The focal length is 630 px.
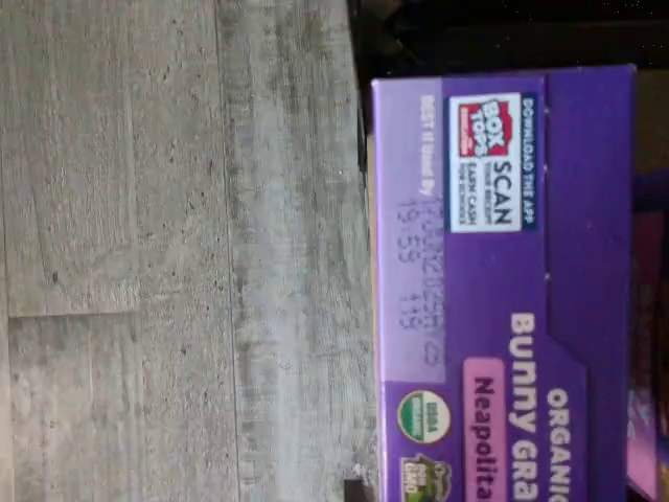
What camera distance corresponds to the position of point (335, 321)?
0.390 metres

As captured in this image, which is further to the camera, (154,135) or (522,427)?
(154,135)

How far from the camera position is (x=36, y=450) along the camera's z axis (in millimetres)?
397

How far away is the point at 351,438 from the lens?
39.0cm

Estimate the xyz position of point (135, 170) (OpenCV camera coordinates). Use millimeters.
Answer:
(-130, -57, 396)

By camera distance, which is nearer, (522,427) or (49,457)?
(522,427)

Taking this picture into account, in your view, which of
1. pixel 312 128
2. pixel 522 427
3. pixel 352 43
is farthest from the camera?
pixel 312 128

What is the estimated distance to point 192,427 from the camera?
1.288ft

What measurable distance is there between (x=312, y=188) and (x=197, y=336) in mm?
117

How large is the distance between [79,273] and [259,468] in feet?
0.541

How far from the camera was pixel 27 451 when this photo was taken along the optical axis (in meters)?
0.397

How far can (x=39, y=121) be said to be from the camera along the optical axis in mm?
399

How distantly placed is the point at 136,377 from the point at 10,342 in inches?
3.25

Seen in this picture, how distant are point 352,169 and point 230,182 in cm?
7.7

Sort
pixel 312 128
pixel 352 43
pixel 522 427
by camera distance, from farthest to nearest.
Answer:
pixel 312 128
pixel 352 43
pixel 522 427

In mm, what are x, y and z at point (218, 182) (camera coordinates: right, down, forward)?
(-78, -50, 394)

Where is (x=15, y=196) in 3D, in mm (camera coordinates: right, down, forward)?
(-207, -42, 399)

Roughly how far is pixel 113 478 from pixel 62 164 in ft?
0.650

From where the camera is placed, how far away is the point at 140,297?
1.295ft

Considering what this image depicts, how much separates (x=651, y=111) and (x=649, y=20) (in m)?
0.047

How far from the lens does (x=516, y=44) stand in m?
0.264

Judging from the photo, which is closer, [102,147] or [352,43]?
[352,43]

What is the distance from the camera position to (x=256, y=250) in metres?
0.393
